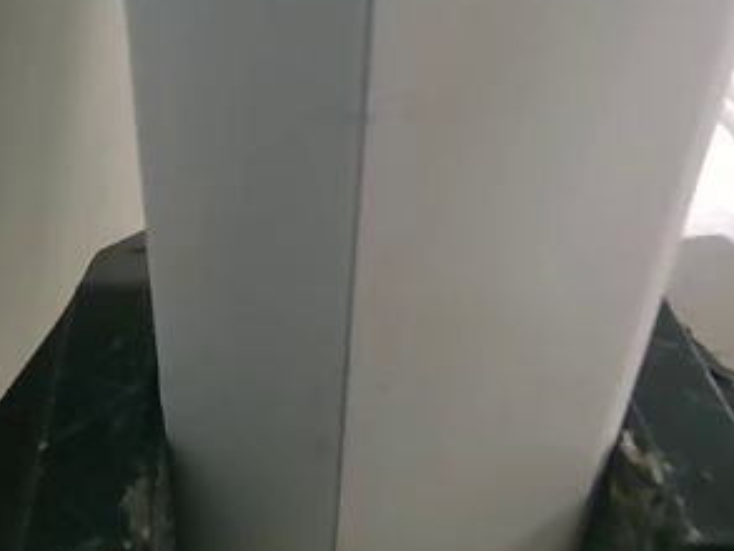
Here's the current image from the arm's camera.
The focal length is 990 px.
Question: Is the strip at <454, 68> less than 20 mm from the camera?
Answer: no

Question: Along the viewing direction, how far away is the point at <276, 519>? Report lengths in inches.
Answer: 2.5 in

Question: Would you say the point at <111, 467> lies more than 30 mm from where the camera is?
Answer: yes

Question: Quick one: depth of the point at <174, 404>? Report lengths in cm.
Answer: 6.2 cm

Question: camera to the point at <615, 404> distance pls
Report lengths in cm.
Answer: 6.2 cm

